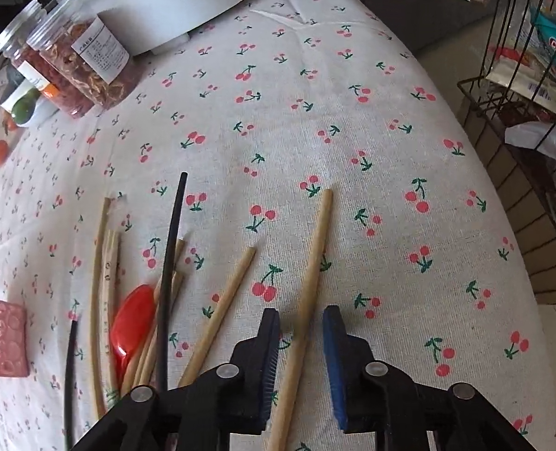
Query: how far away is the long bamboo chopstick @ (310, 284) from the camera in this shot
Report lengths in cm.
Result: That's 13 cm.
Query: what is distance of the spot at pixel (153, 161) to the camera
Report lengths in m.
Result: Its depth is about 0.18 m.
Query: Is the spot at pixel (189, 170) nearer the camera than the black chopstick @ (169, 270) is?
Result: no
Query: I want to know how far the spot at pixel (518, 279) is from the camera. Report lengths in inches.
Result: Its depth is about 4 in.
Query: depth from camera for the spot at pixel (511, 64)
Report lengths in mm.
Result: Around 183 mm.
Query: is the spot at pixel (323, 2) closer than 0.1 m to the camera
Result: no
